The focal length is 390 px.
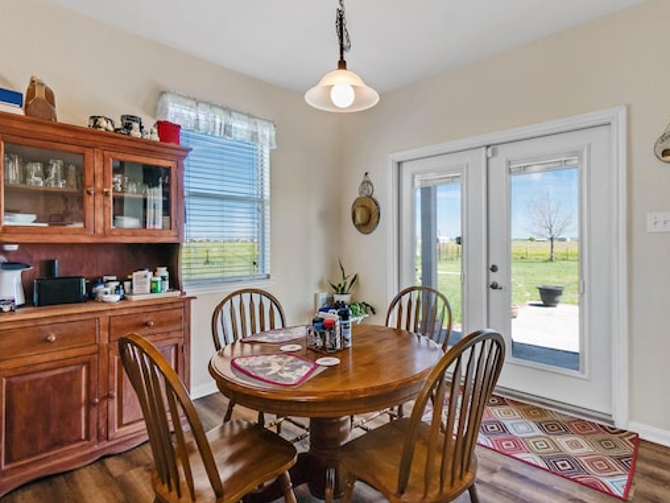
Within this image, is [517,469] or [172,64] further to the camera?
[172,64]

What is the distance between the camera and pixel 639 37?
2.26 m

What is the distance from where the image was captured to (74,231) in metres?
2.32

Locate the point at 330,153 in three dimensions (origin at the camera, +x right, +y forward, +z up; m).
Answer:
(-0.03, 4.08, 1.02)

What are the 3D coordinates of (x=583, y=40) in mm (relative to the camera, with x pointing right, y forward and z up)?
(1687, 2493, 1430)

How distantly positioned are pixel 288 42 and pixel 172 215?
4.88 feet

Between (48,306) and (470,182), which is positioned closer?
(48,306)

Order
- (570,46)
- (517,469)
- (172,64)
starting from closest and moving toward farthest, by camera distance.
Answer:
(517,469) < (570,46) < (172,64)

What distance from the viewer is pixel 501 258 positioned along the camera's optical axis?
2.99 metres

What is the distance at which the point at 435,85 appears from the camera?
3341 mm

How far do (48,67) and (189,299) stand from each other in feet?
5.37

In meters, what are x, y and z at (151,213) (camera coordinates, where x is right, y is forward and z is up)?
(-1.18, 2.65, 0.25)

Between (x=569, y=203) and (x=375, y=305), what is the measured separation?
1.96 m

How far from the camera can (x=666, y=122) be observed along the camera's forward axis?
85.1 inches

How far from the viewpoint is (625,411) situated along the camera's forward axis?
233cm

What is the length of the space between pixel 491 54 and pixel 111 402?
3480mm

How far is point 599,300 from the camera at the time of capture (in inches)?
99.0

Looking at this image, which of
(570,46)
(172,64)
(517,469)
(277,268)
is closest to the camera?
(517,469)

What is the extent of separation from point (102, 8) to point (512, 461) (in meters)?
3.64

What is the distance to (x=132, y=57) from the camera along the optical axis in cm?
285

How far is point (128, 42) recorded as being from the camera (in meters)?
2.83

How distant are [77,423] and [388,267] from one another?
2518 millimetres

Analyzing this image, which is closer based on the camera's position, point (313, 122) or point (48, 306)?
point (48, 306)
